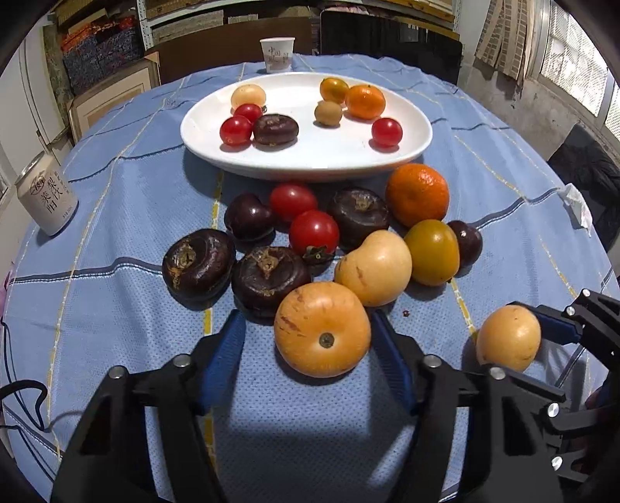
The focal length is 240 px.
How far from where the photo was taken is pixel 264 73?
0.40m

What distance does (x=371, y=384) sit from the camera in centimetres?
10.3

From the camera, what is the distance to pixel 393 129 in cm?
18.4

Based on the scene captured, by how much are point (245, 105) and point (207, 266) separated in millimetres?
177

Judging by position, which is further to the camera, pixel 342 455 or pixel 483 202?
pixel 483 202

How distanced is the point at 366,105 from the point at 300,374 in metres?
0.26

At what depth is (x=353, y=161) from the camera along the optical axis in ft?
0.62

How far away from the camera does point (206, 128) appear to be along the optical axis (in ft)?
0.69

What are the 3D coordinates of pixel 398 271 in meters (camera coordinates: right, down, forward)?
(0.044, 0.008, 0.107)

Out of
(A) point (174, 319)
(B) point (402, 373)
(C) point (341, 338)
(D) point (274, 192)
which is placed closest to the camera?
(B) point (402, 373)

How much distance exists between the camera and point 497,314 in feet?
0.30

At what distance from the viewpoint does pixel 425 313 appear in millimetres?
124

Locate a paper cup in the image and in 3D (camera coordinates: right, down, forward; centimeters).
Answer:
(277, 54), at (-5.8, -40.5, 35.2)

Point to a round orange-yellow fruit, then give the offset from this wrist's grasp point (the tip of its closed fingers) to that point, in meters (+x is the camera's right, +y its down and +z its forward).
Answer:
(322, 333), offset (0.006, -0.004, -0.040)

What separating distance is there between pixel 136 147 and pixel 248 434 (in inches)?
13.42

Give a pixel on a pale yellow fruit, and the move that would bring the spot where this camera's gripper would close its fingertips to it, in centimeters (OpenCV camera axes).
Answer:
(374, 267), offset (3.1, -2.9, -2.6)

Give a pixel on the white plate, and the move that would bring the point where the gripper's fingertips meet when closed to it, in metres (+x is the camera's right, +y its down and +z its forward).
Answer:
(310, 172), offset (0.003, -0.085, 0.010)

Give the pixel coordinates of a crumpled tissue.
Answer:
(577, 203)

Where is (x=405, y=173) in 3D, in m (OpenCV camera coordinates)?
(0.064, -0.053, 0.139)

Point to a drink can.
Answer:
[47, 197]

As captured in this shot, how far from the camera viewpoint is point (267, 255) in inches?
4.87

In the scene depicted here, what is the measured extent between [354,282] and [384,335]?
2.8cm

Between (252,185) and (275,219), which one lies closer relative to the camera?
(275,219)
